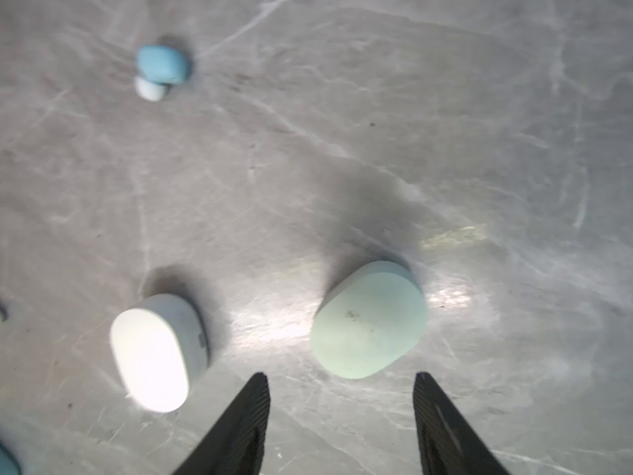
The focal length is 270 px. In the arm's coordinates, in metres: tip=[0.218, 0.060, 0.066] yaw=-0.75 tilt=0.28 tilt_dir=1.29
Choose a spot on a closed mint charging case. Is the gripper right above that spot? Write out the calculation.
Closed mint charging case: at (369, 320)
Where the gripper would land: (347, 331)
Gap right in the picture ≈ 0.010 m
Gap up in the picture ≈ 0.007 m
Picture right, in the arm's axes = (cos(yaw), sin(yaw)) = (cos(-0.75), sin(-0.75)) = (0.732, -0.682)
Picture up, in the arm's axes = (-sin(yaw), cos(yaw)) = (0.682, 0.732)
Move = gap right * picture right + gap up * picture up = 0.010 * (0.732, -0.682) + 0.007 * (0.682, 0.732) = (0.012, -0.002) m
Target = tip + move = (0.218, 0.060) + (0.012, -0.002) = (0.230, 0.058) m
Length of the move = sqrt(0.012^2 + (-0.002)^2) = 0.012 m
Lined up (within 0.02 m)? 0.012 < 0.02, so yes
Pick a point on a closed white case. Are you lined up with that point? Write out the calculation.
Closed white case: at (157, 349)
Where the gripper would land: (347, 331)
Gap right in the picture ≈ -0.100 m
Gap up in the picture ≈ -0.018 m
Picture right, in the arm's axes = (cos(yaw), sin(yaw)) = (cos(-0.75), sin(-0.75)) = (0.732, -0.682)
Picture up, in the arm's axes = (-sin(yaw), cos(yaw)) = (0.682, 0.732)
Move = gap right * picture right + gap up * picture up = -0.100 * (0.732, -0.682) + (-0.018) * (0.682, 0.732) = (-0.085, 0.055) m
Target = tip + move = (0.218, 0.060) + (-0.085, 0.055) = (0.133, 0.115) m
Length of the move = sqrt((-0.085)^2 + 0.055^2) = 0.101 m
Lined up (within 0.02 m)? 0.101 >= 0.02, so no
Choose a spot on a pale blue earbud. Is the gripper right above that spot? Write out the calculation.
Pale blue earbud: at (163, 67)
Where the gripper would land: (347, 331)
Gap right in the picture ≈ -0.087 m
Gap up in the picture ≈ 0.112 m
Picture right, in the arm's axes = (cos(yaw), sin(yaw)) = (cos(-0.75), sin(-0.75)) = (0.732, -0.682)
Picture up, in the arm's axes = (-sin(yaw), cos(yaw)) = (0.682, 0.732)
Move = gap right * picture right + gap up * picture up = -0.087 * (0.732, -0.682) + 0.112 * (0.682, 0.732) = (0.013, 0.141) m
Target = tip + move = (0.218, 0.060) + (0.013, 0.141) = (0.231, 0.201) m
Length of the move = sqrt(0.013^2 + 0.141^2) = 0.142 m
Lined up (within 0.02 m)? 0.142 >= 0.02, so no
